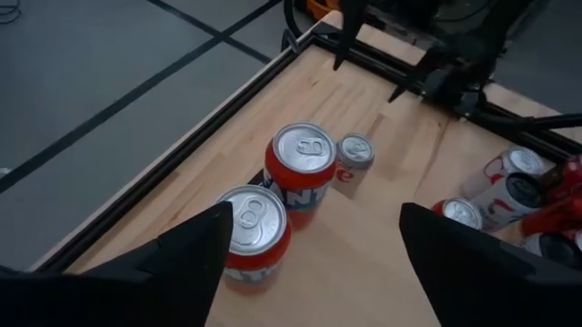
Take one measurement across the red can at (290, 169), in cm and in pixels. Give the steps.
True span: about 5.9 cm
Edges: (265, 157), (326, 188)
Span in the image = sqrt((326 - 265)^2 + (188 - 157)^2) = 68 px
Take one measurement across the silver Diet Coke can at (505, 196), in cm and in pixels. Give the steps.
True span: about 5.8 cm
Edges: (498, 181), (517, 219)
Span in the image = sqrt((517 - 498)^2 + (219 - 181)^2) = 42 px
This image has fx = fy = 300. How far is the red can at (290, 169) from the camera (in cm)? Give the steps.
Distance from the camera = focal length * true span / span in the image = 300 * 5.9 / 68 = 26.0 cm
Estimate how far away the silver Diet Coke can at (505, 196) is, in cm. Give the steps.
Distance from the camera = focal length * true span / span in the image = 300 * 5.8 / 42 = 41.4 cm
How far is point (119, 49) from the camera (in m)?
1.857
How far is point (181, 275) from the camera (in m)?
0.067
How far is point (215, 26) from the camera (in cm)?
209.9
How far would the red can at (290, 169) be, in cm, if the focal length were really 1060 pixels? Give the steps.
Distance from the camera = focal length * true span / span in the image = 1060 * 5.9 / 68 = 92.0 cm
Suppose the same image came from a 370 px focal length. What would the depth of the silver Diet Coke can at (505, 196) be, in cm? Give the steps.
Distance from the camera = focal length * true span / span in the image = 370 * 5.8 / 42 = 51.1 cm
